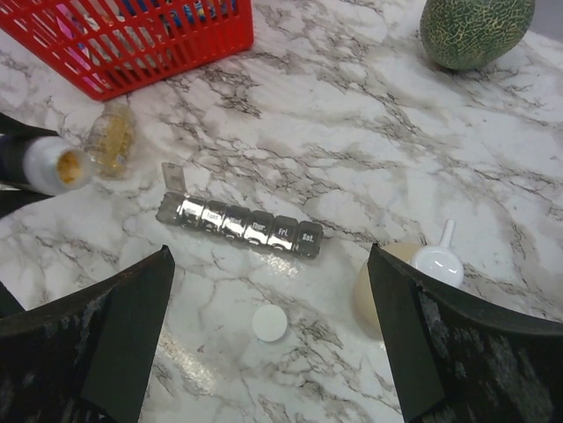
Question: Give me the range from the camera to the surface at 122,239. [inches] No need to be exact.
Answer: approx. 17 inches

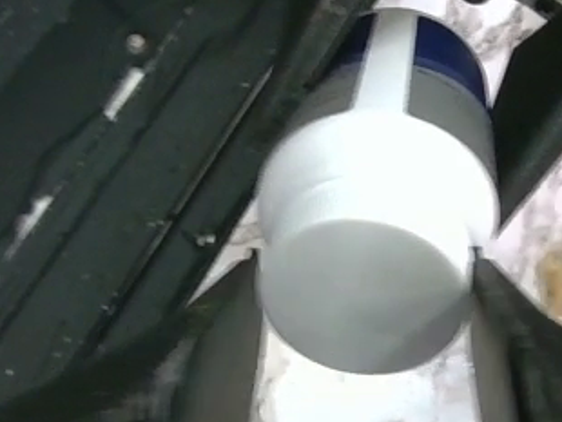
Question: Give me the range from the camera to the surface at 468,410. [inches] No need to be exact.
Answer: approx. 16 inches

